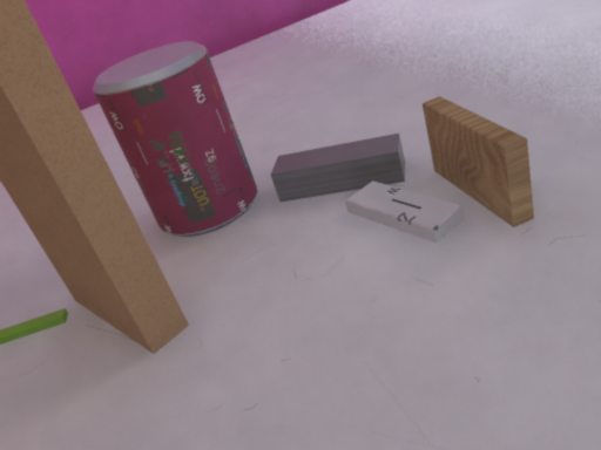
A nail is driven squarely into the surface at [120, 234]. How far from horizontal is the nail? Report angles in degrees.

0

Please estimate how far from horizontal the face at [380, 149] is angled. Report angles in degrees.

2

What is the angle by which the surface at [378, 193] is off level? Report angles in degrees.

0

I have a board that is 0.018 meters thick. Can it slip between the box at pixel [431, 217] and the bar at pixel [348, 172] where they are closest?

No.

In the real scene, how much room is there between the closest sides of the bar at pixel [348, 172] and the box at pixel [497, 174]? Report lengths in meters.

0.019

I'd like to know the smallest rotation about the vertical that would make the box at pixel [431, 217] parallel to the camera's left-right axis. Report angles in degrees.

50

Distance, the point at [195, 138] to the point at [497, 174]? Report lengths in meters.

0.175

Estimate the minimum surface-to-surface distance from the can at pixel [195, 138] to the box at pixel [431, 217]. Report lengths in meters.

0.073

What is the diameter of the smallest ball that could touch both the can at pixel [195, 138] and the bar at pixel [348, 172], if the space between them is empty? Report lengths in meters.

0.017

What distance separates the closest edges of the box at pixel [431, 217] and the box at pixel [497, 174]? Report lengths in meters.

0.014

